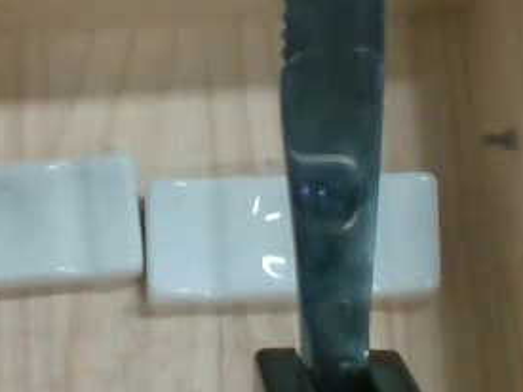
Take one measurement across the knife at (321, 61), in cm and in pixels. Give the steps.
True size ≈ 1.4 cm
Opposite edges: (284, 61), (383, 63)
Size in the image = √((383 − 284)² + (63 − 61)²) = 99 px
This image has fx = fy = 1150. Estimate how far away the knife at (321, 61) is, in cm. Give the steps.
Depth = focal length × true size ÷ size in the image = 1150 × 1.4 ÷ 99 = 16.3 cm
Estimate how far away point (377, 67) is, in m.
0.164
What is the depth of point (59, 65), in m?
0.453
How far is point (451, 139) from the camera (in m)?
0.443
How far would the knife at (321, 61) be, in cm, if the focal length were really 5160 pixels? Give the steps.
Depth = focal length × true size ÷ size in the image = 5160 × 1.4 ÷ 99 = 73.0 cm
